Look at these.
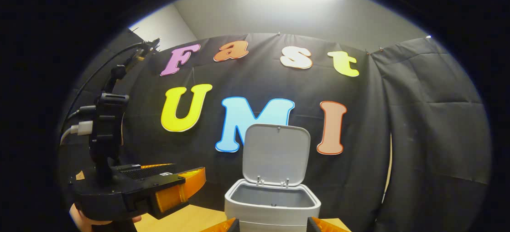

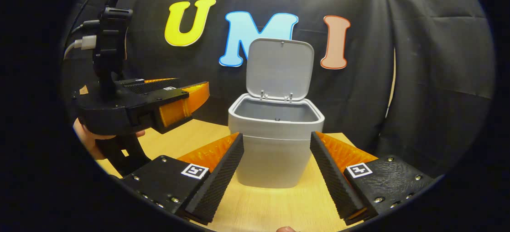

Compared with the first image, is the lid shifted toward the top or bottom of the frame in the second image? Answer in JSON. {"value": "top"}
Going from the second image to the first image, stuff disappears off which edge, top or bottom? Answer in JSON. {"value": "bottom"}
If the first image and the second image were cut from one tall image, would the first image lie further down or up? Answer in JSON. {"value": "up"}
